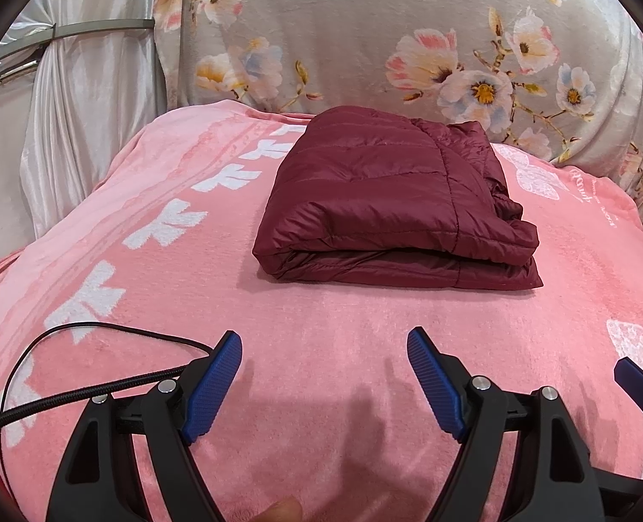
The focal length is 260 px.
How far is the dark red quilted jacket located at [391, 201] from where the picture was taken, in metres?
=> 0.170 metres.
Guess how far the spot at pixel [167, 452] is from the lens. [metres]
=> 0.042 metres.
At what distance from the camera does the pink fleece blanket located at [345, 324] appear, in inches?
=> 7.0 inches.
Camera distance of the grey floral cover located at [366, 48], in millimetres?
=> 464 millimetres.
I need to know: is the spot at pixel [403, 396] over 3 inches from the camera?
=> Yes.
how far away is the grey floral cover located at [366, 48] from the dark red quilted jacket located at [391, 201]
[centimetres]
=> 55.2 centimetres.
